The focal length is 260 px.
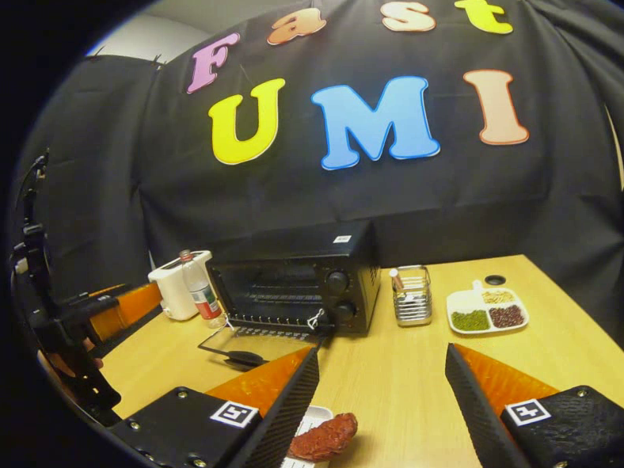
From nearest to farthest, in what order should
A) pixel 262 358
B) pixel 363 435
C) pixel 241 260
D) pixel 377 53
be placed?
pixel 363 435 < pixel 262 358 < pixel 241 260 < pixel 377 53

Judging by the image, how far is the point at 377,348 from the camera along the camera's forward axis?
0.39 meters

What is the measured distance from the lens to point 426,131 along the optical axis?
61.5 cm

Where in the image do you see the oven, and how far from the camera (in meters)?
[299,283], 0.607 meters

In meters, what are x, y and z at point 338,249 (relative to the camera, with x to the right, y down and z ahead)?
(0.045, 0.031, 0.436)

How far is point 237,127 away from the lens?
0.81 m

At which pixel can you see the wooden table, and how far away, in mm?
(410, 397), 257 mm

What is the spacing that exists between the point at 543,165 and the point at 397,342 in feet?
2.31

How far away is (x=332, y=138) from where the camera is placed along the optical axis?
0.71 meters

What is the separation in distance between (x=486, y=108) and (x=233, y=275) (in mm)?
837

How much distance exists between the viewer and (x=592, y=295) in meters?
0.41

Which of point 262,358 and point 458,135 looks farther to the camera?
point 458,135

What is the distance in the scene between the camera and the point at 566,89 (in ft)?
1.20

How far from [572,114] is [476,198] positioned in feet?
1.65

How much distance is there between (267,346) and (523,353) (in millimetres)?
448

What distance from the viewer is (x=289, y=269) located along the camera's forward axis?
1.438 feet

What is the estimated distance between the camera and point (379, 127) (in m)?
0.66

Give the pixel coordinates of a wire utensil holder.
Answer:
(412, 296)

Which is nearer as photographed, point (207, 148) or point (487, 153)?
point (487, 153)

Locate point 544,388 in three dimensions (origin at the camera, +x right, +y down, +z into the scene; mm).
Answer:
(90, 75, 53)
